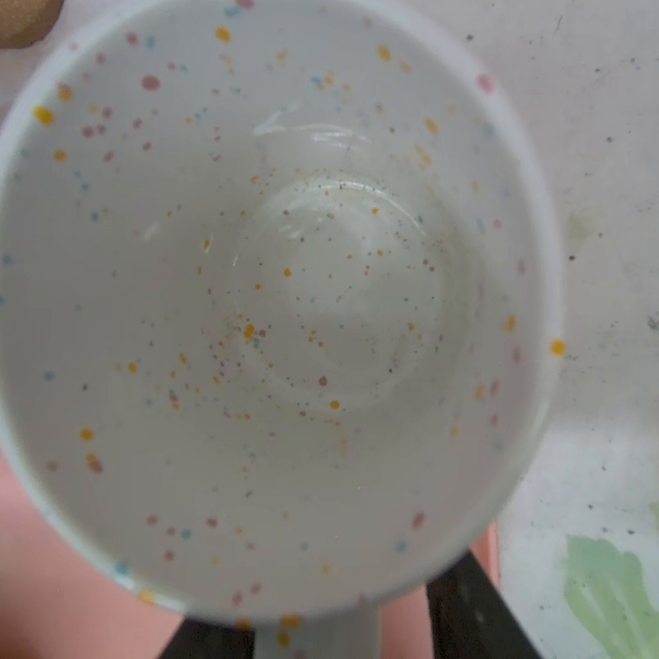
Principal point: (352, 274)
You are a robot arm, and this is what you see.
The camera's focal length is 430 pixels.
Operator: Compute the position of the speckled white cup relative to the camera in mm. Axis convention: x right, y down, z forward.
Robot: (-26, -6, 141)
